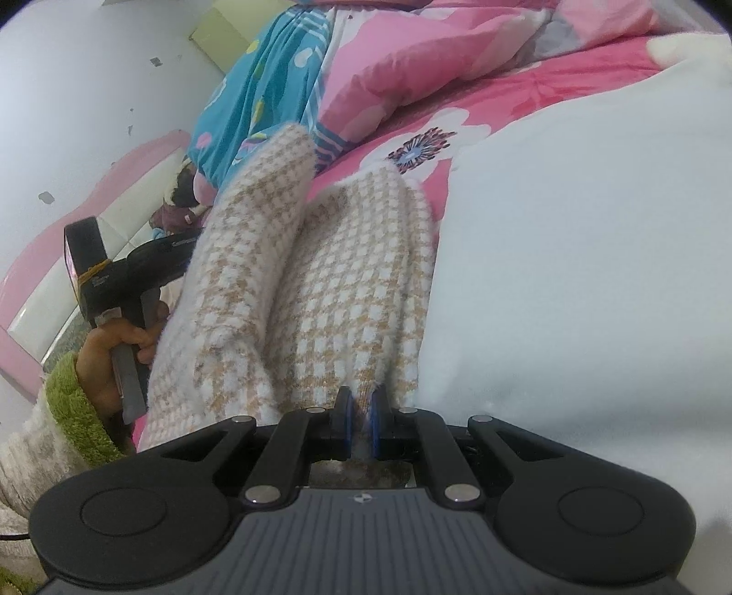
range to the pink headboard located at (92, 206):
106 cm.
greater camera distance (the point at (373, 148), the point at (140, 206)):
The point at (140, 206).
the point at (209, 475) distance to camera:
6 cm.
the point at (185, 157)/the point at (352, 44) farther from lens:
The point at (185, 157).
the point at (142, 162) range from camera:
128 cm.
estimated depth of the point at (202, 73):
169 cm.
